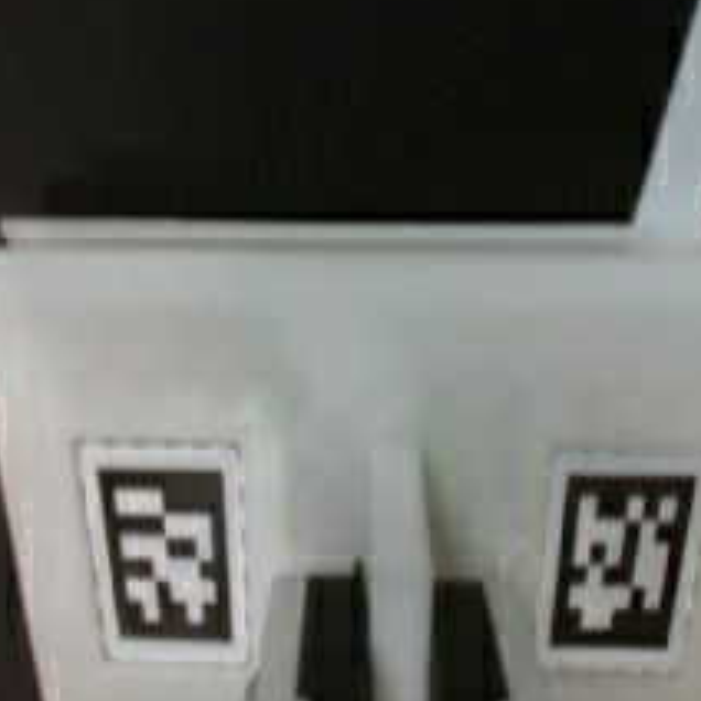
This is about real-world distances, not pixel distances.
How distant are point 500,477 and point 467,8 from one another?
5.4 cm

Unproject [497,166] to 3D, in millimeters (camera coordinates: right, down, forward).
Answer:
(25, -17, 87)

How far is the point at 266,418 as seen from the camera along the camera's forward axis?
0.11m

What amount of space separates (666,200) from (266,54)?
2.68 inches

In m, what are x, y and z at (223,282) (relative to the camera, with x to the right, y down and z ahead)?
(-0.024, -0.007, 0.100)

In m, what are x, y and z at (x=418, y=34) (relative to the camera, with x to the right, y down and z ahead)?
(0.011, -0.028, 0.082)

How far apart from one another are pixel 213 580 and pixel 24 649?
0.133ft

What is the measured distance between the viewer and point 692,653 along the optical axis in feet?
0.38

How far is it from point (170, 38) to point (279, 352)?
0.123ft

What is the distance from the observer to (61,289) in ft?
0.33

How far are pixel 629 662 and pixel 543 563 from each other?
0.085 ft

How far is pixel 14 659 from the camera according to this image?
0.374 feet

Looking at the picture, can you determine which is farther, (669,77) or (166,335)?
(166,335)

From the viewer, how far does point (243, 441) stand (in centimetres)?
10.8

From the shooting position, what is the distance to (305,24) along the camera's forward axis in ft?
0.27

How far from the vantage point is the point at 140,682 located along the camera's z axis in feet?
0.40

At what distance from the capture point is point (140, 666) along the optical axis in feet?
0.40

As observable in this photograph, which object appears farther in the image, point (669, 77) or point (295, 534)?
point (295, 534)

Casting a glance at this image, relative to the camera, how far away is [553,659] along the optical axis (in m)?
0.12

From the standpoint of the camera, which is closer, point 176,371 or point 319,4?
point 319,4

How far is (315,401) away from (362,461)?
12 millimetres
